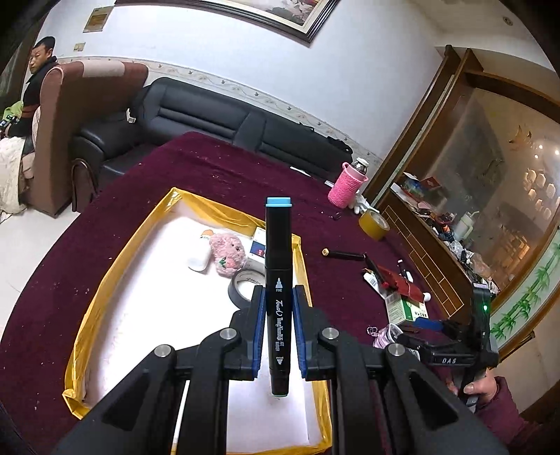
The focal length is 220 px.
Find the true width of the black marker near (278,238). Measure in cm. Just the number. 1.4
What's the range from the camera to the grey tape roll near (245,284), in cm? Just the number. 28.4
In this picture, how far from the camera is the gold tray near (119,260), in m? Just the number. 0.171
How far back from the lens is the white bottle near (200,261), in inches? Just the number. 10.0
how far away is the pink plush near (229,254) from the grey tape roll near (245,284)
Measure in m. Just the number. 0.046
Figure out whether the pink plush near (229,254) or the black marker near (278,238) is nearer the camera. black marker
